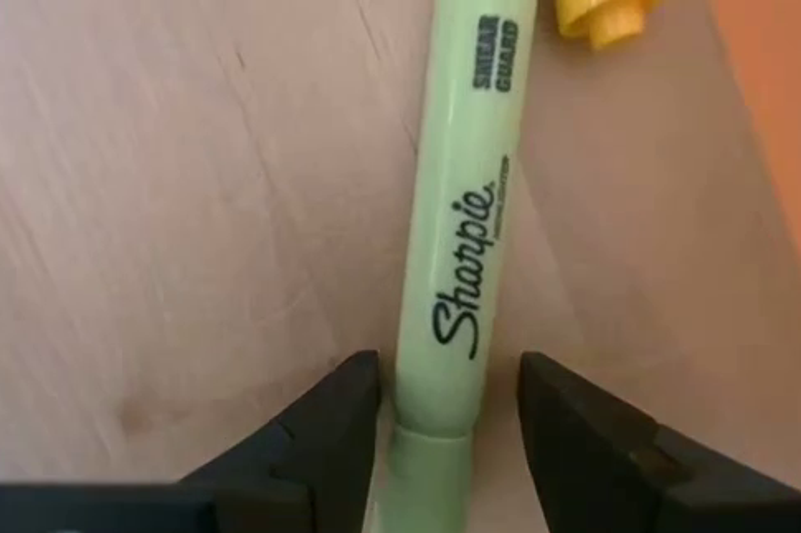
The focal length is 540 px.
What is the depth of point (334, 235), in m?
0.107
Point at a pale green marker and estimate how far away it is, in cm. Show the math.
Position in the image: (484, 27)
Edge pixels: (407, 279), (497, 291)
Size in the image = √((497 − 407)² + (291 − 279)²) = 91 px
Real size ≈ 1.6 cm
Distance from the camera = focal length × real size ÷ size in the image = 540 × 1.6 ÷ 91 = 9.5 cm
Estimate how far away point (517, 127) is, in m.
0.094
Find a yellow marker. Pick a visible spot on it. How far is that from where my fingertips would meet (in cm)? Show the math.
Where the fingertips would meet: pixel (456, 388), depth ≈ 10.9 cm
Yellow marker: pixel (605, 25), depth ≈ 9.4 cm
Ahead = object depth − fingertip depth = 9.4 − 10.9 = -1.5 cm
Right of the fingertips ≈ 2.5 cm
Down from the fingertips ≈ -6.6 cm
Straight-line distance = √(ahead² + right² + down²) = √((-1.5)² + 2.5² + (-6.6)²) = 7.2 cm
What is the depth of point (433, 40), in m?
0.094
